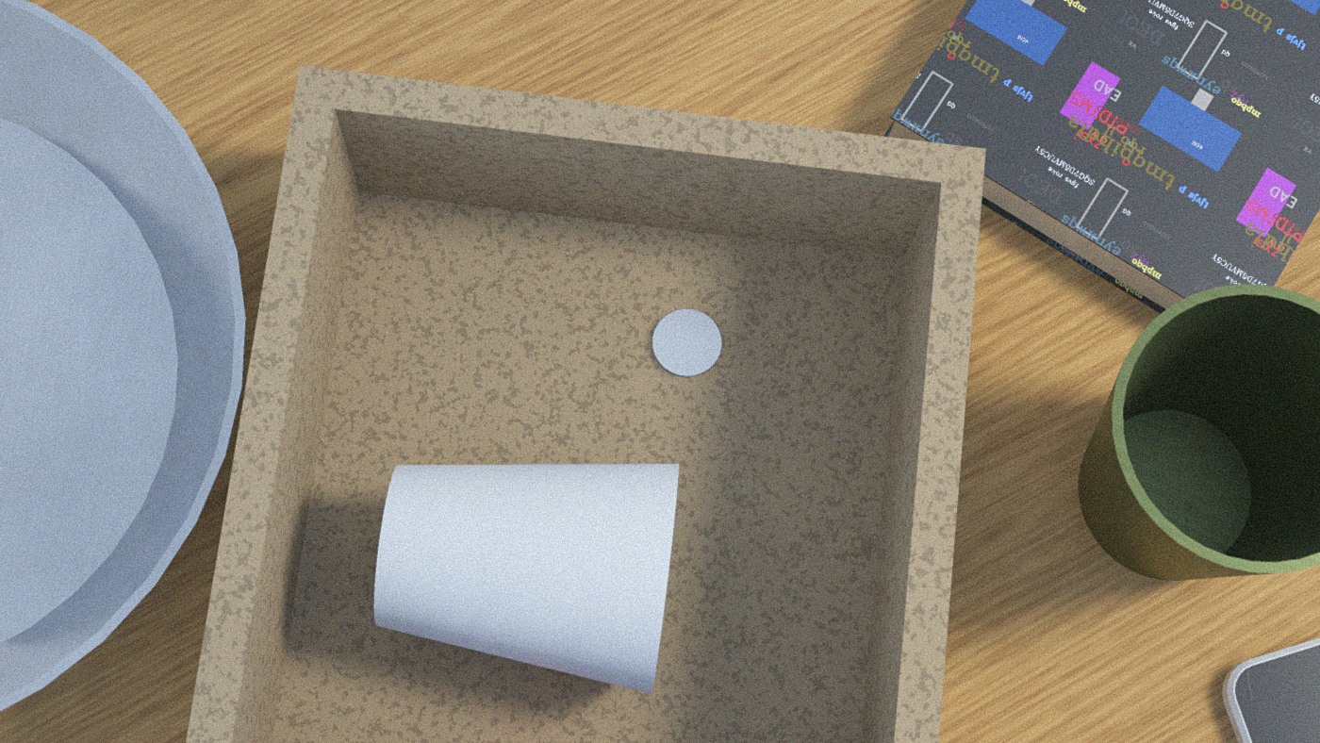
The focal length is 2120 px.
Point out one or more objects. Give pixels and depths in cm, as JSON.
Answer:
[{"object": "cup", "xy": [1212, 440], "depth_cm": 67.0}]

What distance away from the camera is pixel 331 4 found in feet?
2.292

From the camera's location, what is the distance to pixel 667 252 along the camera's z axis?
26.73 inches

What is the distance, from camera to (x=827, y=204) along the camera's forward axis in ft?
2.103

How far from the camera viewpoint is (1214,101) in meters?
0.679

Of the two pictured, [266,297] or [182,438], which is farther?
[182,438]

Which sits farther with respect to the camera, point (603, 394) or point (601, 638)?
point (603, 394)

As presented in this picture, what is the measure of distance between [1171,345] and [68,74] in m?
0.344

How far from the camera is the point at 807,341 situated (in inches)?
26.52

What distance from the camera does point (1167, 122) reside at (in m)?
0.676

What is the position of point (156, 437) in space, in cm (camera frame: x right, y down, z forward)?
(-15.6, 2.1, 65.6)

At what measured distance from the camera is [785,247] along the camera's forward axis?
2.234 ft

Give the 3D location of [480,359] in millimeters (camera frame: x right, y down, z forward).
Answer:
(-57, -4, 668)

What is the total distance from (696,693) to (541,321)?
0.415 feet

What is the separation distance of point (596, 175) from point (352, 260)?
0.089 metres

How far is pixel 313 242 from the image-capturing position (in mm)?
601

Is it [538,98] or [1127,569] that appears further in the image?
[1127,569]

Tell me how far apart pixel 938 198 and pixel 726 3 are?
0.129m
